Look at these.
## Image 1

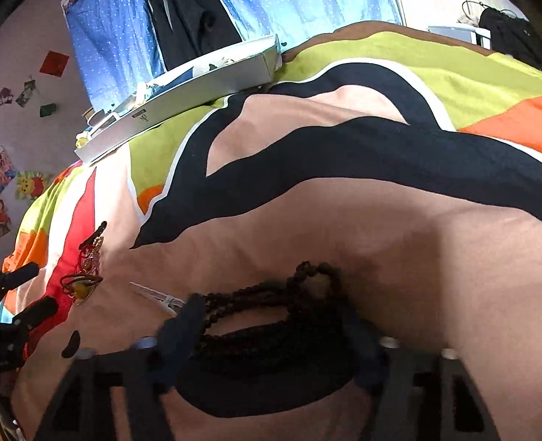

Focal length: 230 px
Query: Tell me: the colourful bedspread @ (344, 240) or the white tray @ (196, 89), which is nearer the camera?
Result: colourful bedspread
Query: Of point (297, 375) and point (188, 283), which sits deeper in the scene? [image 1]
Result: point (188, 283)
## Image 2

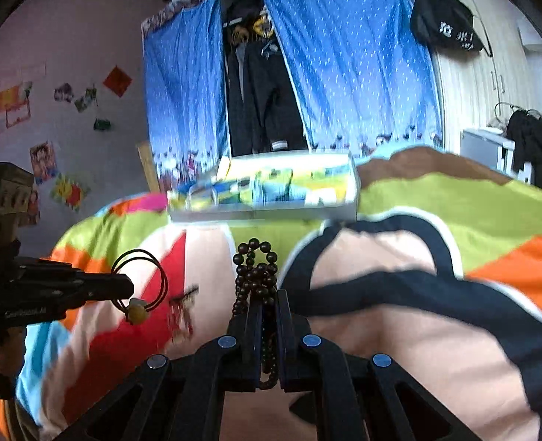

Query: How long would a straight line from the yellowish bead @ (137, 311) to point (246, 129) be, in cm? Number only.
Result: 108.7
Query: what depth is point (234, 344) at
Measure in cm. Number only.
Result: 7.4
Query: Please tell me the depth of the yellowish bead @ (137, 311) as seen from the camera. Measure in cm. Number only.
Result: 15.9
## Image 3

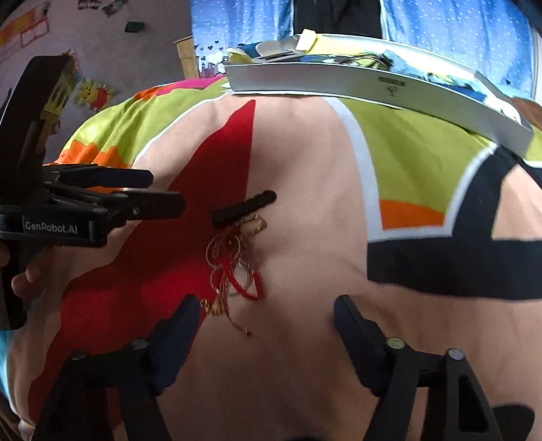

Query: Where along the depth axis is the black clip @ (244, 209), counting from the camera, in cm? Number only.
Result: 19.0
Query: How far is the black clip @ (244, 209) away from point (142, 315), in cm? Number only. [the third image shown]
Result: 11.6
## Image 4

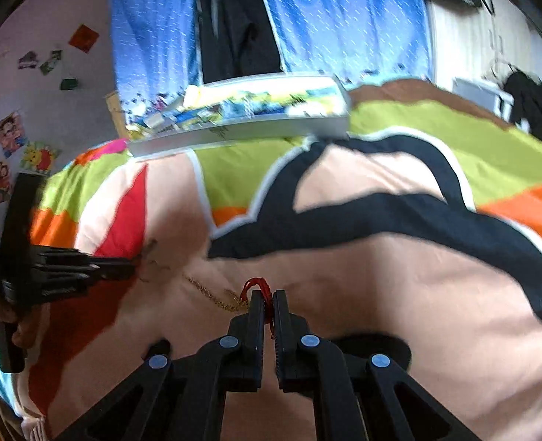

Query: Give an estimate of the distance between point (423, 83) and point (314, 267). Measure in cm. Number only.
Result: 48.8
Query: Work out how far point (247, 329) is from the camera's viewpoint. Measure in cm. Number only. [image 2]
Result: 8.4
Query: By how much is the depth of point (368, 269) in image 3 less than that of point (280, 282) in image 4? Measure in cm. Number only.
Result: 6.0
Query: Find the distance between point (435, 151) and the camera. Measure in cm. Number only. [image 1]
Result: 11.9
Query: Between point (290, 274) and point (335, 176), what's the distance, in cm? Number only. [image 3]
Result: 8.4
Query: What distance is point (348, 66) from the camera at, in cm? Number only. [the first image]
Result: 19.2
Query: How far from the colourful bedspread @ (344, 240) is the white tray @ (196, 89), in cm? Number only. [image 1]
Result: 21.5
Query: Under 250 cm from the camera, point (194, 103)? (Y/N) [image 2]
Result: Y
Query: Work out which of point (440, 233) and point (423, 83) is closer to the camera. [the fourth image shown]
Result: point (440, 233)
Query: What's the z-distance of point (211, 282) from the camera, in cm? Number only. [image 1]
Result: 14.5
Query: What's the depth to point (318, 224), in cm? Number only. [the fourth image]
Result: 21.6
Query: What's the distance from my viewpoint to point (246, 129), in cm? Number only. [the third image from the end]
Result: 109.9
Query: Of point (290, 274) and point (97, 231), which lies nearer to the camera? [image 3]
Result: point (97, 231)
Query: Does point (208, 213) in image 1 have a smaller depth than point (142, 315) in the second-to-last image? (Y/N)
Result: N
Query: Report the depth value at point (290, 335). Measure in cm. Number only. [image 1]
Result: 10.5
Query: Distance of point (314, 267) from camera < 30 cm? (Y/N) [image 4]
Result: Y
